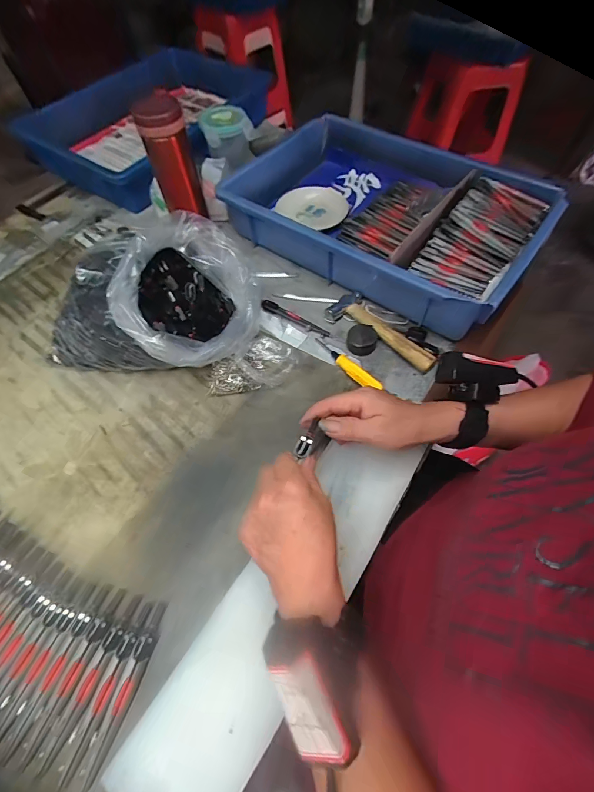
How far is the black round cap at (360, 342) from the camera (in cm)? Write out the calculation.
Edges: (345, 338), (378, 338)
True span parallel to the image plane ≈ 4.3 cm
Span in the image = 378 - 345 = 33 px
Focal length ≈ 360 px
Depth = focal length * true span / span in the image = 360 * 4.3 / 33 = 46.9 cm
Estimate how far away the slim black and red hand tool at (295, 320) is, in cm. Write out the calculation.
Edges: (261, 302), (329, 336)
True span parallel to the image plane ≈ 10.7 cm
Span in the image = sqrt((329 - 261)^2 + (336 - 302)^2) = 76 px
Depth = focal length * true span / span in the image = 360 * 10.7 / 76 = 50.7 cm
